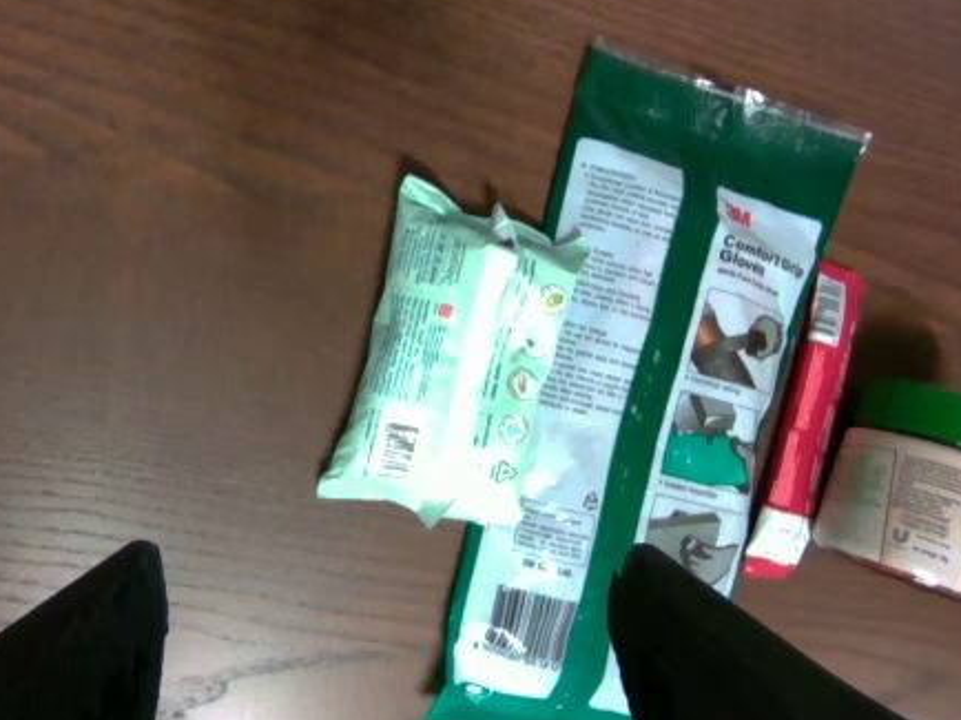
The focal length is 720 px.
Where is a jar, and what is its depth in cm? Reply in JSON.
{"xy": [933, 459], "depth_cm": 30.2}
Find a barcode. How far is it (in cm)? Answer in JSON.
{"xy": [528, 632], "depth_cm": 30.6}
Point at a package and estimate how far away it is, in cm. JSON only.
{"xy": [479, 282], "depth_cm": 27.7}
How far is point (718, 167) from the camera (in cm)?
32.5
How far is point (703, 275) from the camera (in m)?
0.32
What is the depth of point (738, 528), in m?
0.33
